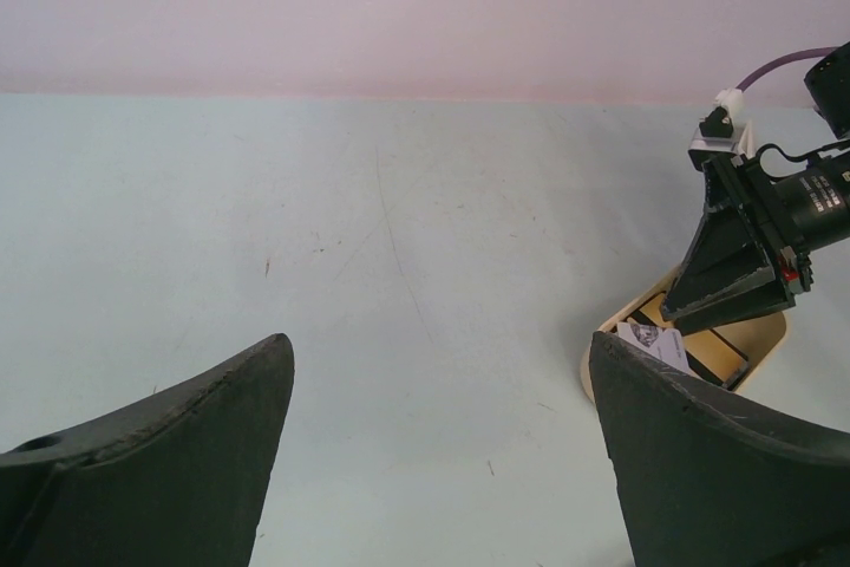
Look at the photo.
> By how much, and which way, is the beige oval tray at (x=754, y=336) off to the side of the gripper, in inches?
Maybe 10.5 inches right.
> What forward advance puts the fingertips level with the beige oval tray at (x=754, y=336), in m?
Around 0.158 metres to go.
